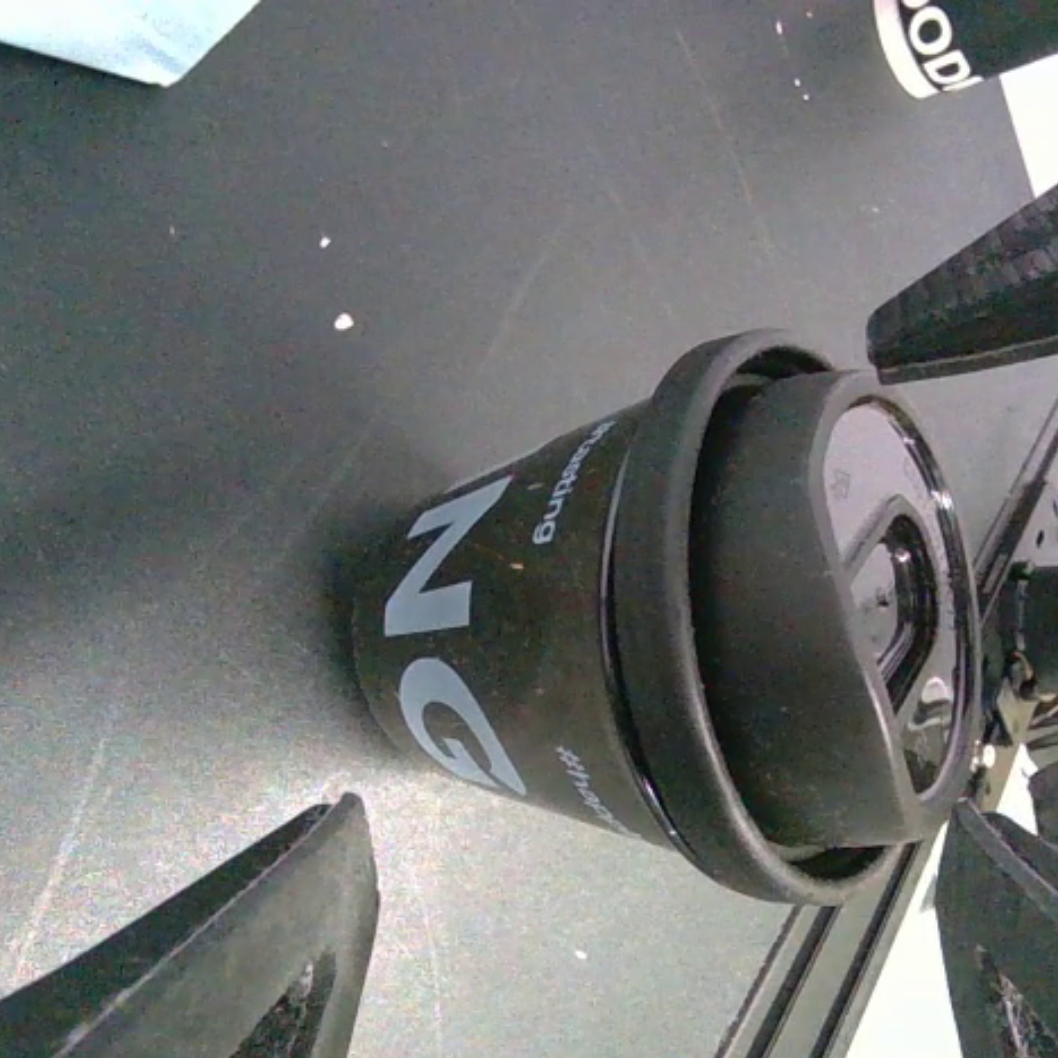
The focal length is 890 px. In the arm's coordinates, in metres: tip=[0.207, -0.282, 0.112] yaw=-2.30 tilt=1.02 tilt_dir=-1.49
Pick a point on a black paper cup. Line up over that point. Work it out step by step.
Black paper cup: at (939, 44)
Going straight down, the gripper lands at: (236, 806)
Error right in the picture: about 0.265 m
Error up in the picture: about 0.324 m
Picture right, in the arm's axes = (cos(yaw), sin(yaw)) = (cos(-2.30), sin(-2.30)) = (-0.666, -0.746)
Picture up, in the arm's axes = (-sin(yaw), cos(yaw)) = (0.746, -0.666)
Move = error right * picture right + error up * picture up = 0.265 * (-0.666, -0.746) + 0.324 * (0.746, -0.666) = (0.065, -0.413) m
New position = tip + move = (0.207, -0.282) + (0.065, -0.413) = (0.272, -0.695) m
Distance to move = sqrt(0.065^2 + (-0.413)^2) = 0.418 m
Lined up before the move (within 0.02 m)? 0.418 >= 0.02, so no
